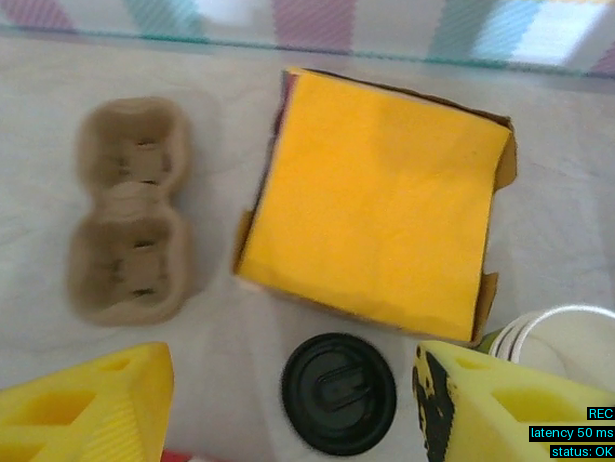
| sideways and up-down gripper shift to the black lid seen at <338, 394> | 4.2 cm right / 21.7 cm down |
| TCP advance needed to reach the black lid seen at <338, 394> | 17.2 cm |
